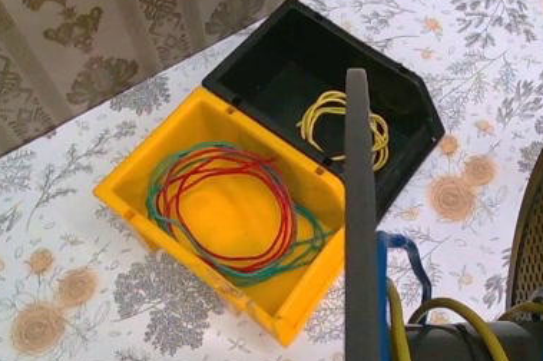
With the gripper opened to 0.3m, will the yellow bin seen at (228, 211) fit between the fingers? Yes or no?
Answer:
Yes
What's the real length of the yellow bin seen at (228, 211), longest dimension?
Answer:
Roughly 182mm
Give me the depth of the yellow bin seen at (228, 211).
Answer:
Roughly 491mm
